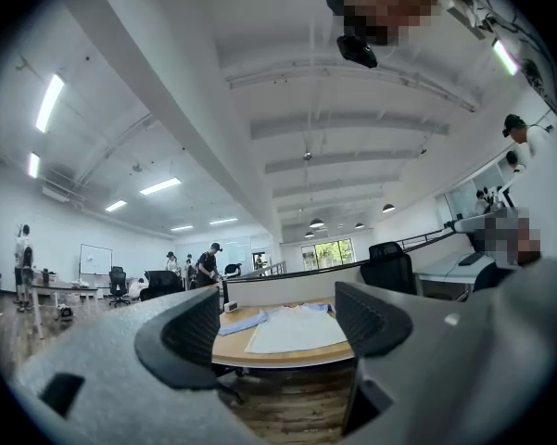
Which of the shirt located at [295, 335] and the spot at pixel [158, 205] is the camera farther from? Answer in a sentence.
The more distant is the spot at pixel [158, 205].
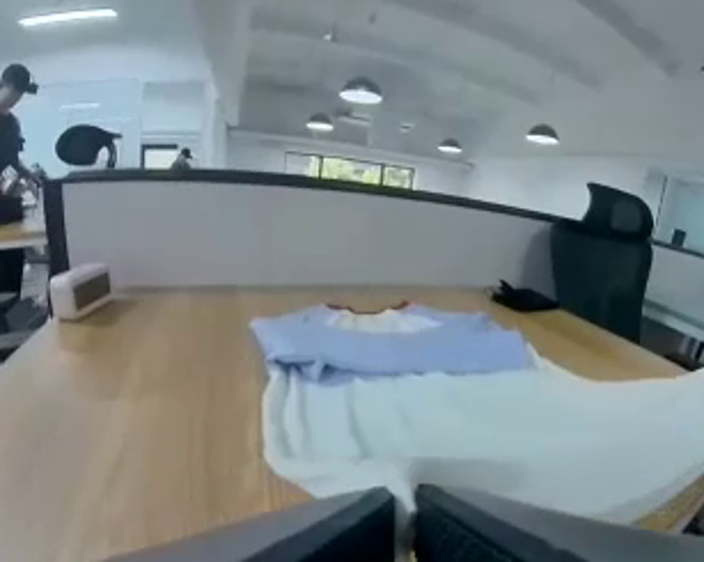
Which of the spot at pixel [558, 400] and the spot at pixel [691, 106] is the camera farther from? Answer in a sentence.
The more distant is the spot at pixel [691, 106].
